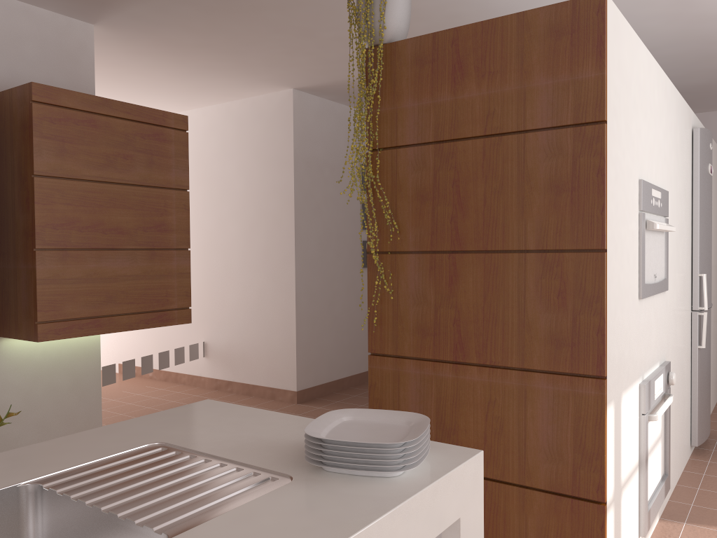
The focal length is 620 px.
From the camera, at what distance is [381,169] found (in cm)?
241

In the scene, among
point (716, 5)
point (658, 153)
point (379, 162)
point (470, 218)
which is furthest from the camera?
point (716, 5)

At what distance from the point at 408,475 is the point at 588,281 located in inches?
43.8

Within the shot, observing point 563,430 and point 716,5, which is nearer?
point 563,430

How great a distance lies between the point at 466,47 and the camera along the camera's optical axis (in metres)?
2.19

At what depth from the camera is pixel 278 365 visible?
5058mm

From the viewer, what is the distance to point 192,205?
5.61m

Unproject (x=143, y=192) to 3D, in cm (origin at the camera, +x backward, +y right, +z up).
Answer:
(-334, -116, 41)

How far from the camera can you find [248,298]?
524cm

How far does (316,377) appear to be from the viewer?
16.9 ft

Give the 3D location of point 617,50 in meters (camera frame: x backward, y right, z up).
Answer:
(-2.06, 0.86, 0.72)

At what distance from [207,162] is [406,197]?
3541 mm

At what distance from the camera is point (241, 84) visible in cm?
476

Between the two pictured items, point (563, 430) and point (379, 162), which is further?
point (379, 162)

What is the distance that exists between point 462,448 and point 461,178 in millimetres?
1178

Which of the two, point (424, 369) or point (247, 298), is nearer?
point (424, 369)

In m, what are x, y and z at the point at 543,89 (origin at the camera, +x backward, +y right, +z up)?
(-2.03, 0.61, 0.59)

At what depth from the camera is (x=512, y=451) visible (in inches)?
83.9

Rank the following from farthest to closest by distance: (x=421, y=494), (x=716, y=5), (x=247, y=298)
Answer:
(x=247, y=298), (x=716, y=5), (x=421, y=494)

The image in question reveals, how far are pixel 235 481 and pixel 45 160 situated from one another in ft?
7.70

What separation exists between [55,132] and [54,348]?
1154 millimetres

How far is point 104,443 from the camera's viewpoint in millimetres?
1327

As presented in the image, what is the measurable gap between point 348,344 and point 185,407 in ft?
12.9
